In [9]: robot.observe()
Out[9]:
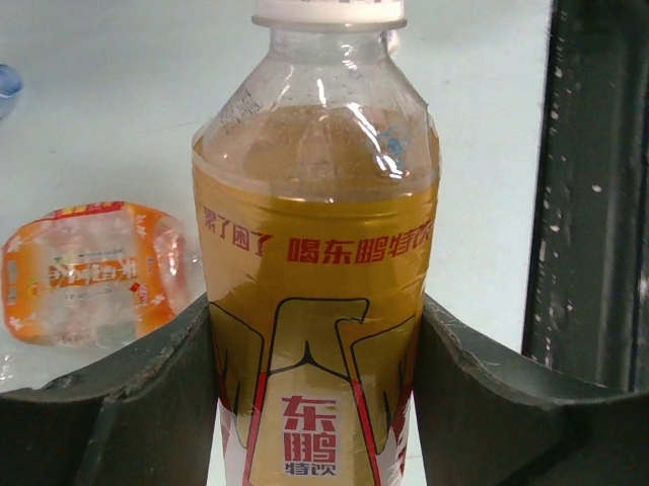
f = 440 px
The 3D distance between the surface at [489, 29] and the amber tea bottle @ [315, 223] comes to 0.33 m.
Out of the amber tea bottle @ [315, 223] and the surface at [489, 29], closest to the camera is the amber tea bottle @ [315, 223].
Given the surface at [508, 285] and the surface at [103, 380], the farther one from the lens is the surface at [508, 285].
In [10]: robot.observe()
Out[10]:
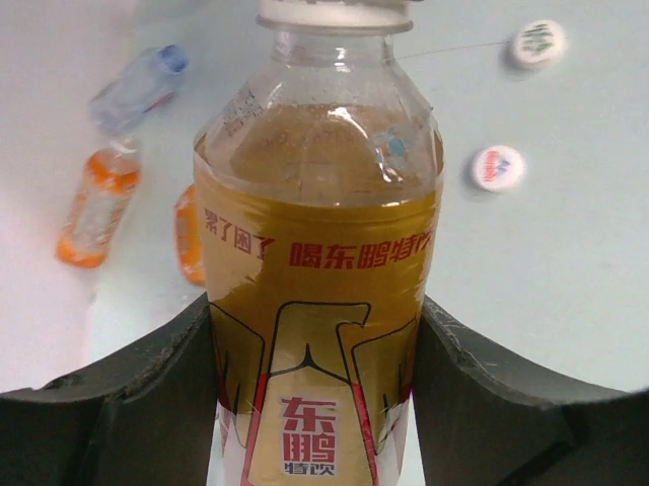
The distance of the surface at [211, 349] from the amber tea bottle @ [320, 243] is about 0.05 m.
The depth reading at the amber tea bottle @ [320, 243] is 0.09 m.
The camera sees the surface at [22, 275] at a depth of 0.61 m.
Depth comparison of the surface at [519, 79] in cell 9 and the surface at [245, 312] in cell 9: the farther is the surface at [519, 79] in cell 9.
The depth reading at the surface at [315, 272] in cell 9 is 0.09 m.
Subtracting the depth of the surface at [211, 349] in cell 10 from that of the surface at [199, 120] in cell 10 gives 0.42 m.
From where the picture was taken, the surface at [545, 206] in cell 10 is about 0.29 m away.
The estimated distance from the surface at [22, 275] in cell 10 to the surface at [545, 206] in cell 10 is 0.66 m.
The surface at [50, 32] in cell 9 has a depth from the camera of 0.49 m.
